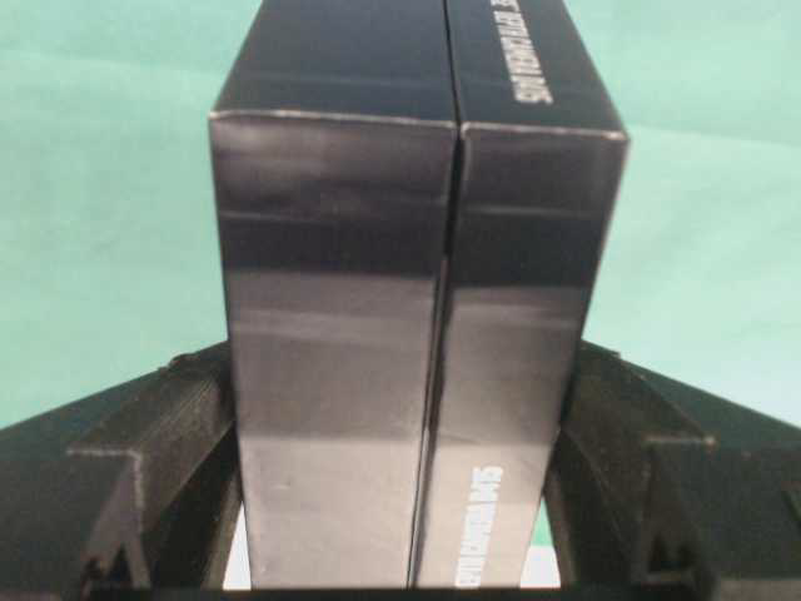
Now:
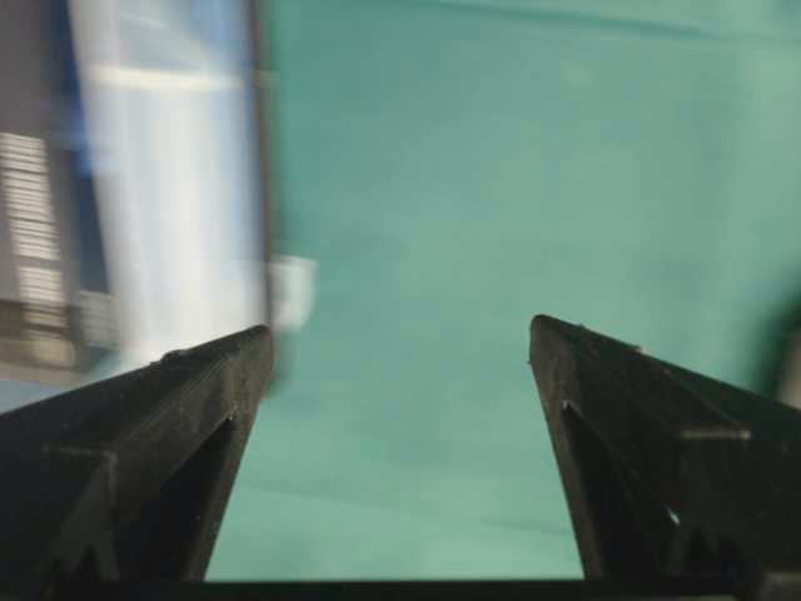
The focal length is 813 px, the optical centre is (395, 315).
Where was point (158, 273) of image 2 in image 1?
out of view
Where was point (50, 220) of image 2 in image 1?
out of view
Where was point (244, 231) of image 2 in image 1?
out of view
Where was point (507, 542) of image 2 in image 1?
out of view
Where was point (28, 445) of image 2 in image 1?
on the gripper
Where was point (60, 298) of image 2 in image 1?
out of view
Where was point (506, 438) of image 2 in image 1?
out of view
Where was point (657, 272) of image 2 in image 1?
out of view
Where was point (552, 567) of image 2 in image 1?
out of view
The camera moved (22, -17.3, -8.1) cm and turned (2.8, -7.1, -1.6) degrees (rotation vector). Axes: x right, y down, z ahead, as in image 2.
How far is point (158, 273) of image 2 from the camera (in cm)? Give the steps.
In image 1: out of view, so can't triangulate
Estimated depth ≈ 27.0 cm
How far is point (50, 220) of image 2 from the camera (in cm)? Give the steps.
In image 1: out of view, so can't triangulate
Estimated depth ≈ 25.5 cm
